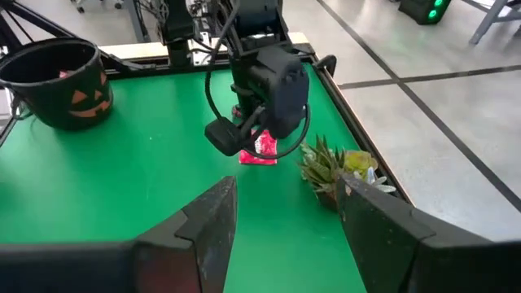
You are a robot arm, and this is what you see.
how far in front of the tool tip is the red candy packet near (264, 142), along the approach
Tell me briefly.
That'd be 40.6 cm.
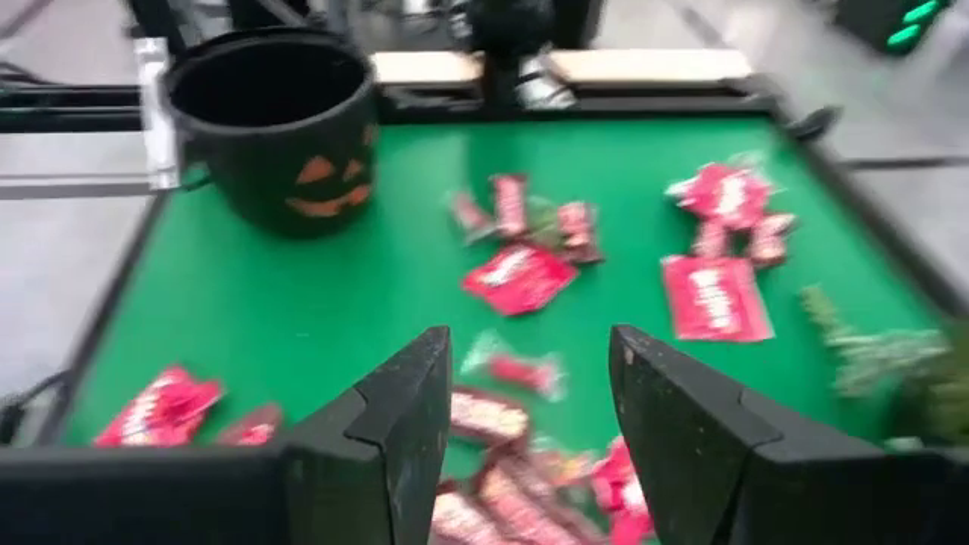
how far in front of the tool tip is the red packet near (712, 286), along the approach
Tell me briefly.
That'd be 31.0 cm.
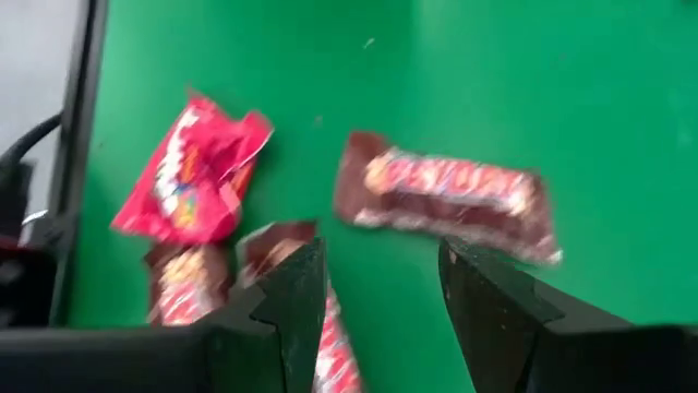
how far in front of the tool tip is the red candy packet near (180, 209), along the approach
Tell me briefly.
That'd be 4.8 cm.
